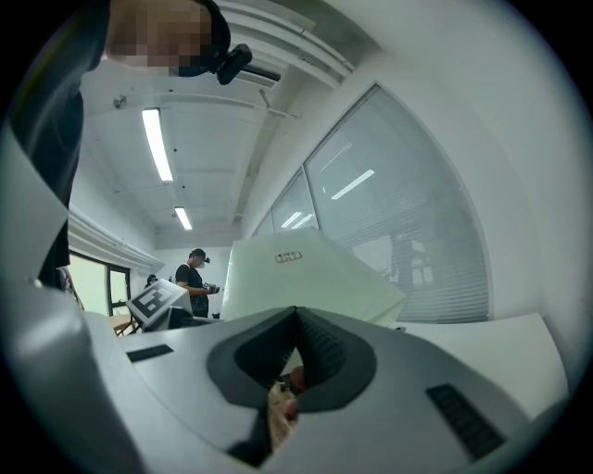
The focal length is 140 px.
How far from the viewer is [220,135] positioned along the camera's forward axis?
1.829 m

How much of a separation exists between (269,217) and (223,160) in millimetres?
1487

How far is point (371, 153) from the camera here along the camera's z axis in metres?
0.825

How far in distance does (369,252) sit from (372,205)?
32.1cm

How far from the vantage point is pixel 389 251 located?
77.1 centimetres

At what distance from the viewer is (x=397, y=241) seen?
0.731 m

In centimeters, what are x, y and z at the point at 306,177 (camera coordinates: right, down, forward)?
(9.6, -67.3, 146.1)

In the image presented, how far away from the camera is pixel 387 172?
2.446ft

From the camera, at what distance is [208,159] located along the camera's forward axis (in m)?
2.203

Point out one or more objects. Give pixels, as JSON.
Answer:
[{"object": "folder", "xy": [306, 278]}]

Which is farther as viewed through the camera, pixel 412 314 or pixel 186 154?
pixel 186 154

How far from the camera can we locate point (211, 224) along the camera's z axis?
439.2 centimetres

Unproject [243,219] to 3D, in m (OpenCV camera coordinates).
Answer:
(-1.728, -0.591, 4.265)

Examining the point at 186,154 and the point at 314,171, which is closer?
the point at 314,171

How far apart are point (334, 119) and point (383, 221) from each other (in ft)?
3.463

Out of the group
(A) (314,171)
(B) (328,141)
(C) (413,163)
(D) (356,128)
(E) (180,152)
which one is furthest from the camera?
(E) (180,152)

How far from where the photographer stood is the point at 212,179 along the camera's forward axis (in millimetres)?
2697

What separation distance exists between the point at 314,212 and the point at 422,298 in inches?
43.58
